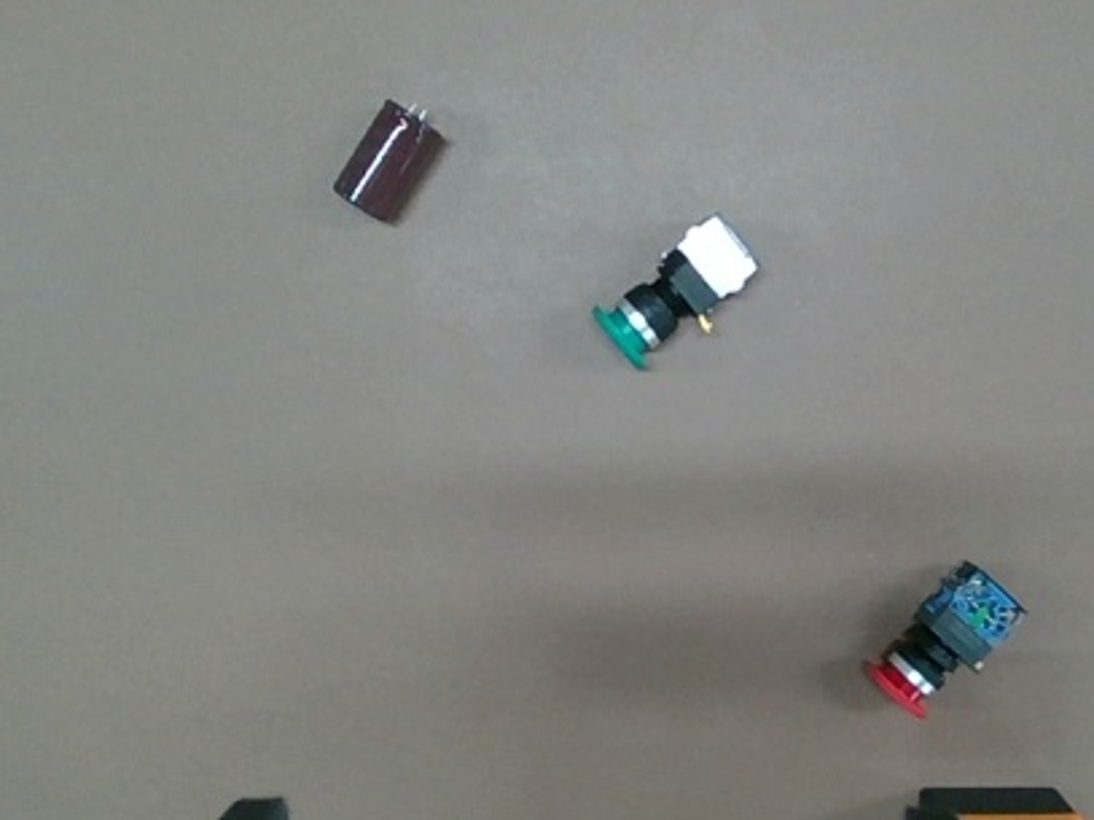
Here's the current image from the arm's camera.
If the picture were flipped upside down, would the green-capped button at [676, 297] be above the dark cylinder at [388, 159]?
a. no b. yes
b

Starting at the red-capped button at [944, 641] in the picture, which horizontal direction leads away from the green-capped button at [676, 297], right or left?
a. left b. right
b

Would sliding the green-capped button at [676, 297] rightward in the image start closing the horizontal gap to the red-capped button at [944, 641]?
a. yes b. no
a

